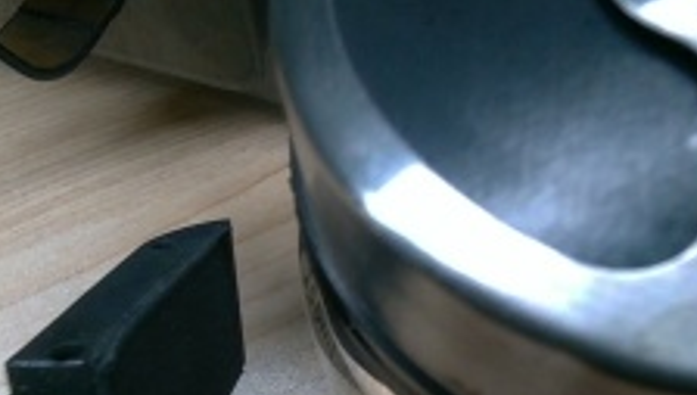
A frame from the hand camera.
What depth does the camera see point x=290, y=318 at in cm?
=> Roughly 14.1 centimetres
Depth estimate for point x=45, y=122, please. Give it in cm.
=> Roughly 17.1 centimetres
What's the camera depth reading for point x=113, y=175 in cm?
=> Roughly 16.2 centimetres
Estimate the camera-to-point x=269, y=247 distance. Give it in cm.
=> Roughly 14.9 centimetres
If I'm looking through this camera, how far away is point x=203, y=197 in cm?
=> Roughly 15.7 centimetres
